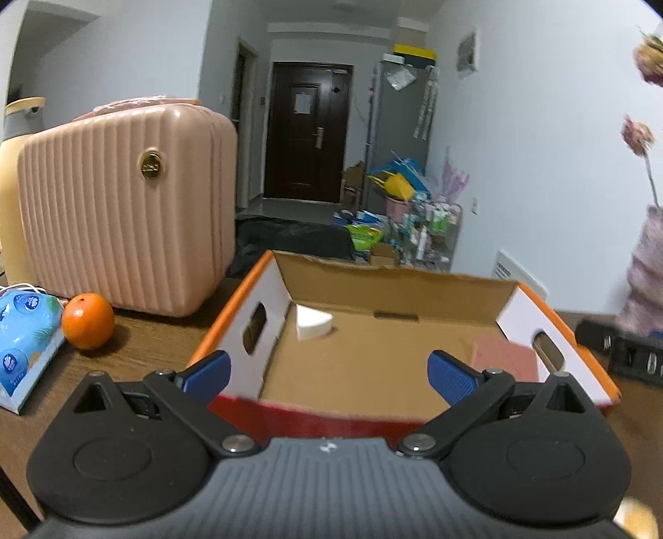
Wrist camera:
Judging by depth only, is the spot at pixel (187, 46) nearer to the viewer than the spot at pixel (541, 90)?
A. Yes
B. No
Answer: B
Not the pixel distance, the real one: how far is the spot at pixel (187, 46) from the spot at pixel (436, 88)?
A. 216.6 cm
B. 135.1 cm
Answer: A
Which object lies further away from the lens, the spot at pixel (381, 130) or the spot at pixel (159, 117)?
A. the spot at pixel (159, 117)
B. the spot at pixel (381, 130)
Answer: B
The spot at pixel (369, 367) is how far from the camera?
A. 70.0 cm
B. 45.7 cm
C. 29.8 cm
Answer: C
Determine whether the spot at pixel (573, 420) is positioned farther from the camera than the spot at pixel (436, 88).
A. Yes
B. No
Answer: B
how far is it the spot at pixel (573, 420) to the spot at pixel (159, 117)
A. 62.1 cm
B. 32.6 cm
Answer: B
